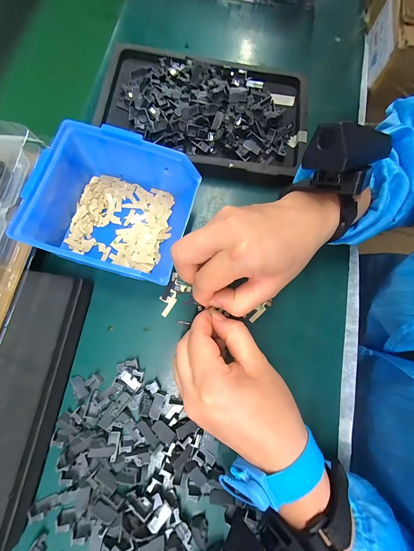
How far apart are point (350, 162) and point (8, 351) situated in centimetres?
30.4

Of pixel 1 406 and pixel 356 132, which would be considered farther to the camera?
pixel 1 406

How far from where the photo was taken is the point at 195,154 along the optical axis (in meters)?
0.272

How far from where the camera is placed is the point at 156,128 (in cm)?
27.0

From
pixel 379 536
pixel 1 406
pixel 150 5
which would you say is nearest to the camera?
pixel 379 536

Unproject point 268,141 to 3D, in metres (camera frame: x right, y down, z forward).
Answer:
(0.074, -0.160, 0.286)

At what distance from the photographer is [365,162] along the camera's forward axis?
173 mm

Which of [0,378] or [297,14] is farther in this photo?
[297,14]

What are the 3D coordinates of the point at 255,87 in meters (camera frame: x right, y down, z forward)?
(0.060, -0.233, 0.297)

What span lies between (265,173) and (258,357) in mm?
203

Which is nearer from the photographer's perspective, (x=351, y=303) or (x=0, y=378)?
(x=0, y=378)

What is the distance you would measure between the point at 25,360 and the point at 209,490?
198 mm

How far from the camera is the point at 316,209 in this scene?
0.184 meters

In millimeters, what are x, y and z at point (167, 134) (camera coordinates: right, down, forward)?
(-45, -159, 269)

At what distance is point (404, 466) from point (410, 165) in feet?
0.813

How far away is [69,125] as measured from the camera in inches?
8.57

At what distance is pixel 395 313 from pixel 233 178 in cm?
21.4

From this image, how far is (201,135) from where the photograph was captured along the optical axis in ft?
0.892

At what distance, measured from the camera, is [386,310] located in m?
0.227

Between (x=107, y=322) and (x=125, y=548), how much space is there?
18.5 cm

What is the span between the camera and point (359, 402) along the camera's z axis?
0.260 meters

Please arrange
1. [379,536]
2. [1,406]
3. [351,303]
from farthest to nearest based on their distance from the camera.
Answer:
[351,303]
[1,406]
[379,536]

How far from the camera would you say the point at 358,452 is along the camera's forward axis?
0.256 metres
